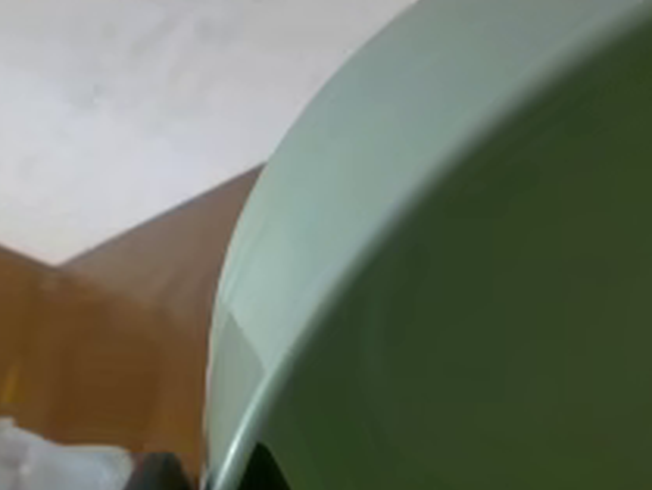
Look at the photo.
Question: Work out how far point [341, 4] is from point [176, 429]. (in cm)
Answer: 35.7 centimeters.

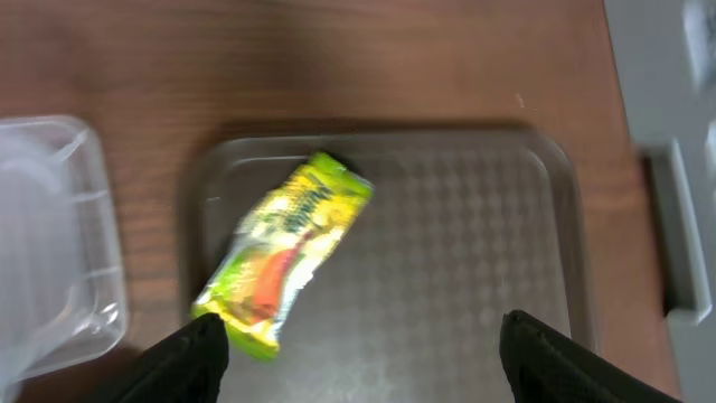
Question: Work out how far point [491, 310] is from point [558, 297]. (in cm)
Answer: 6.6 centimeters.

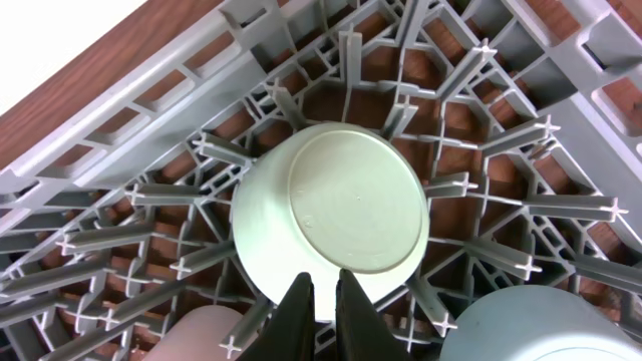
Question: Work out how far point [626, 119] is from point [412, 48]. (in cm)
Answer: 14.6 centimeters.

